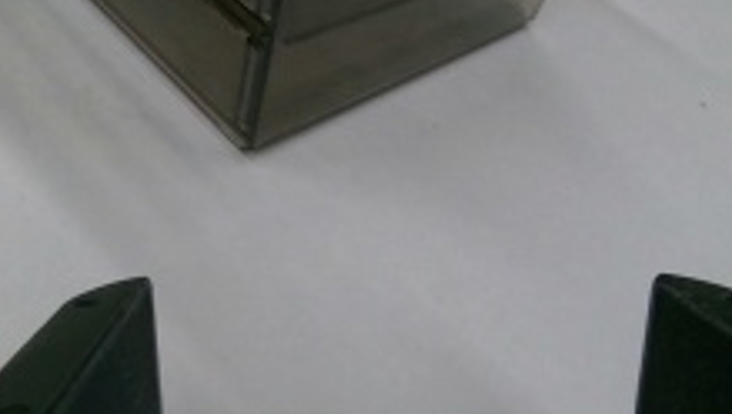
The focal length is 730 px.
The camera's distance to the spot at 616,388 comes out to 17.4 centimeters.
Judging by eye, the spot at 342,325 is 16.6 centimeters from the camera.
In this image, the depth of the spot at 626,178 is roughly 22.8 centimeters.
Of the spot at 132,68 and the spot at 606,98, the shallower in depth is the spot at 132,68.
From the lens, the spot at 593,175 is about 22.6 centimeters away.
